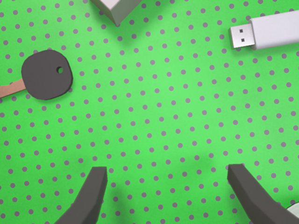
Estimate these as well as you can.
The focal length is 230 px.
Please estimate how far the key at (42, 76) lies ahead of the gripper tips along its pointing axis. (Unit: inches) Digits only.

1.3

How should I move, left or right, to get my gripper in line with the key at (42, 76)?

left

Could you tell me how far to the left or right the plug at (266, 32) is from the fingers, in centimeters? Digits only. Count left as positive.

-5.6

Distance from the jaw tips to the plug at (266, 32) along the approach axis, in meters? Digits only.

0.033

